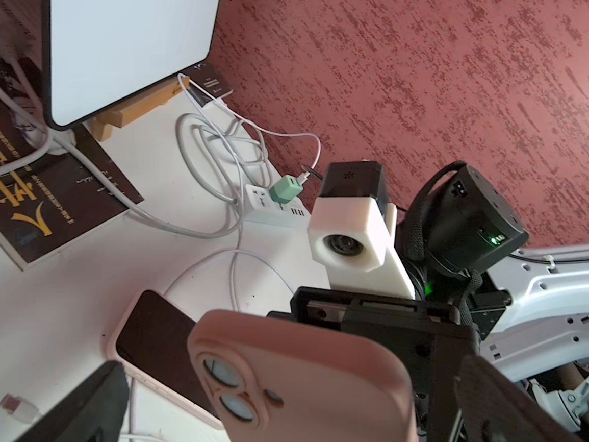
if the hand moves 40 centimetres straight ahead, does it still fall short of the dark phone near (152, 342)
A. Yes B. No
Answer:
B.
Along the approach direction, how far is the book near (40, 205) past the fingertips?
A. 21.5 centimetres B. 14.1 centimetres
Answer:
A.
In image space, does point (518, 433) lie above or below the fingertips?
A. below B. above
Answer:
A.
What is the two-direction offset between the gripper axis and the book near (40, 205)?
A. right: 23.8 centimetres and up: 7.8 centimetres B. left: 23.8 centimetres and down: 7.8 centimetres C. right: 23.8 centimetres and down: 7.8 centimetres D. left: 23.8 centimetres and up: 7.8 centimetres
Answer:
B.
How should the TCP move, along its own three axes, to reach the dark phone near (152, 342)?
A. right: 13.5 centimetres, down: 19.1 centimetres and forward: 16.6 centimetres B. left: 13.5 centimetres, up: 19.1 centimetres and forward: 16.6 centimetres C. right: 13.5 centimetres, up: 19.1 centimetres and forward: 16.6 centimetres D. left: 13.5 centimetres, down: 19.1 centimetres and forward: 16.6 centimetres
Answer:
D.
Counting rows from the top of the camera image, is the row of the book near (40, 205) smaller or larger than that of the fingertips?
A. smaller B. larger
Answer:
A.
